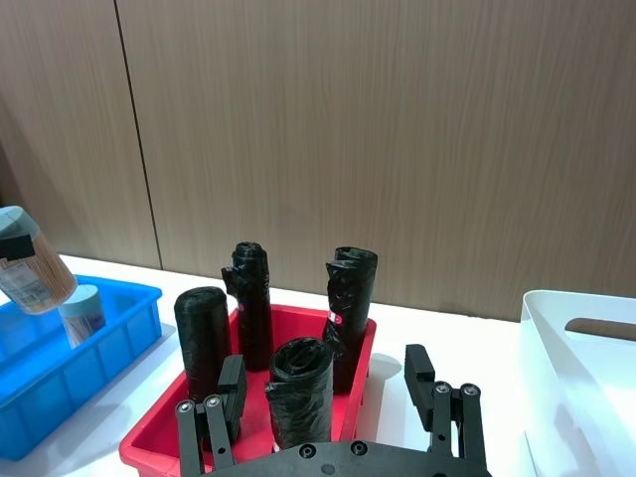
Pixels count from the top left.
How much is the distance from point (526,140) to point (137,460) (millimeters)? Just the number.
533
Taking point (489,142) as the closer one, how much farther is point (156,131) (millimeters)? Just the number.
151
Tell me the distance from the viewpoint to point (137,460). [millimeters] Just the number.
291
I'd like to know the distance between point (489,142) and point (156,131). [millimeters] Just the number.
519
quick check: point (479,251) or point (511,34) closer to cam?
point (511,34)
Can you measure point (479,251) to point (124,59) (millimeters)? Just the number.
627
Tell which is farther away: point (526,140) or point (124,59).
point (124,59)
